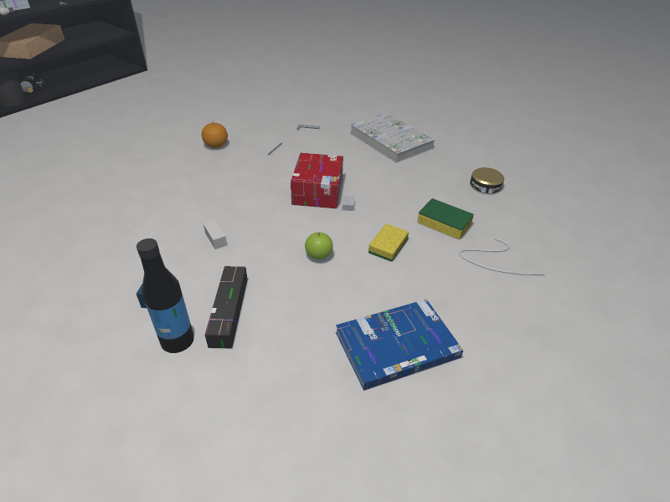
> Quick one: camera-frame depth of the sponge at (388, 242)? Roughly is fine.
Approx. 104 centimeters
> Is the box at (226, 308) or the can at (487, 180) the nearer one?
The box
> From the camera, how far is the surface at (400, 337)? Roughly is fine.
Approx. 84 centimeters
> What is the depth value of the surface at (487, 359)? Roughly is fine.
Approx. 84 centimeters
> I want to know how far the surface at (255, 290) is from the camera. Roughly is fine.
Approx. 95 centimeters
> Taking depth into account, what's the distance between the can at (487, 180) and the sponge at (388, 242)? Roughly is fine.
Approx. 38 centimeters
